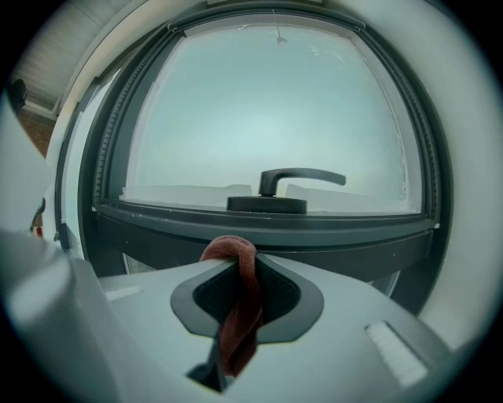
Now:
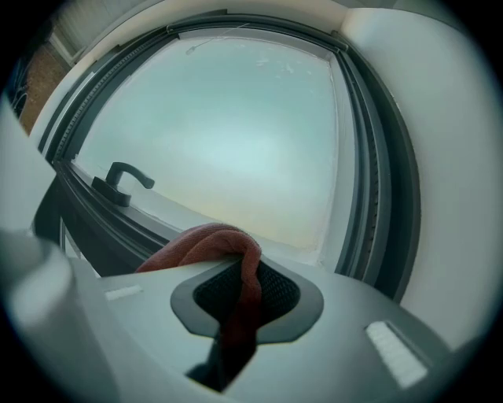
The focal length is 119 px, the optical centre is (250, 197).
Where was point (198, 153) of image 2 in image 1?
[338, 148]
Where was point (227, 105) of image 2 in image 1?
[332, 102]
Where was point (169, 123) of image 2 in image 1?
[292, 121]
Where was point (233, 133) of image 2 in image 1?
[351, 128]
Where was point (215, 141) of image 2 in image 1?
[344, 137]
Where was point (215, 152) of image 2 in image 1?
[349, 146]
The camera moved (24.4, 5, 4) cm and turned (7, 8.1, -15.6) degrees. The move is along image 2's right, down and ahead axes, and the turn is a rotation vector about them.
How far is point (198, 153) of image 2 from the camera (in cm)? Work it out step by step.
Same point in image 1: (338, 148)
Lens distortion: too large to triangulate
Depth ≈ 18.2 cm
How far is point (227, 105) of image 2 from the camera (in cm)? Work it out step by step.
Same point in image 1: (332, 102)
Lens distortion: too large to triangulate
Depth ≈ 20.0 cm
